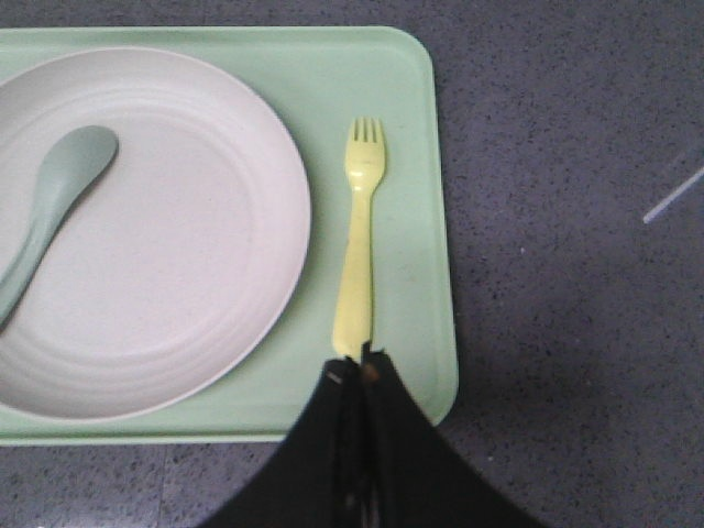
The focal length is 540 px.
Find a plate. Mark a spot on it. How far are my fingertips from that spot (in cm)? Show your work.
Where the fingertips would meet: at (362, 399), depth ≈ 11.7 cm
Plate: at (165, 277), depth ≈ 32.3 cm
Forward = object depth − fingertip depth = 32.3 − 11.7 = 20.6 cm
Right of the fingertips ≈ -11.2 cm
Down from the fingertips ≈ -1.6 cm
Total distance = √(forward² + right² + down²) = √(20.6² + (-11.2)² + (-1.6)²) = 23.5 cm
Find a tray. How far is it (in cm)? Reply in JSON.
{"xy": [321, 76], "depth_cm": 37.1}
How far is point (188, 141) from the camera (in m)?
0.353
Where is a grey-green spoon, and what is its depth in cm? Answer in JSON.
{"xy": [84, 153], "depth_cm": 33.3}
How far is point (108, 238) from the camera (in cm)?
33.0
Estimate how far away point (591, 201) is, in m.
0.347
